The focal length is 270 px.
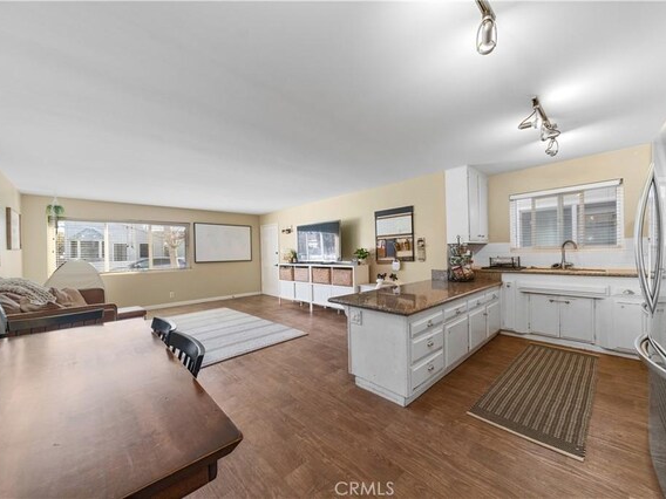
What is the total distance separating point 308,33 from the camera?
1407 mm

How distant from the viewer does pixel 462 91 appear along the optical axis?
1.94 meters

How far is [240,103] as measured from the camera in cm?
208

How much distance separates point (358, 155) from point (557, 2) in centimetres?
213

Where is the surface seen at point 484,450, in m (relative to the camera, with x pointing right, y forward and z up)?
(0.94, 1.62, -1.24)

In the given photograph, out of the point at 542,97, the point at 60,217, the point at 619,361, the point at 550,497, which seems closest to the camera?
the point at 550,497

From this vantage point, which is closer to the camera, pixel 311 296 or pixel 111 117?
pixel 111 117

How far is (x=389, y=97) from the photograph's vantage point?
79.2 inches

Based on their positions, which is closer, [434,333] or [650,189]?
[650,189]

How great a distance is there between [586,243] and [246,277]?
7.23 m

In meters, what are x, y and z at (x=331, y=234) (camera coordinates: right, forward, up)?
(-0.03, 5.48, 0.30)

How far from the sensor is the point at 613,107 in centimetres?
216

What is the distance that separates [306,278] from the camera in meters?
5.69

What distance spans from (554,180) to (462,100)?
8.21ft

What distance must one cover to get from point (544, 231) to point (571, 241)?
13.2 inches

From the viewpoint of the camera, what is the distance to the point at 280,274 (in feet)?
20.8

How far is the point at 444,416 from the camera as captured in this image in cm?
195

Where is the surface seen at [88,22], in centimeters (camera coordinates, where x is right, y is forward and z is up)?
(-119, 133, 111)

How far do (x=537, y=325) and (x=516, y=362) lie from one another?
0.87 metres

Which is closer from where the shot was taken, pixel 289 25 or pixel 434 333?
pixel 289 25

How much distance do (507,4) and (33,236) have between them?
7399mm

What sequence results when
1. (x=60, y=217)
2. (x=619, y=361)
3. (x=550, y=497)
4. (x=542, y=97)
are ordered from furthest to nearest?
(x=60, y=217), (x=619, y=361), (x=542, y=97), (x=550, y=497)

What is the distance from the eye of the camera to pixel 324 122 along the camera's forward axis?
2394mm
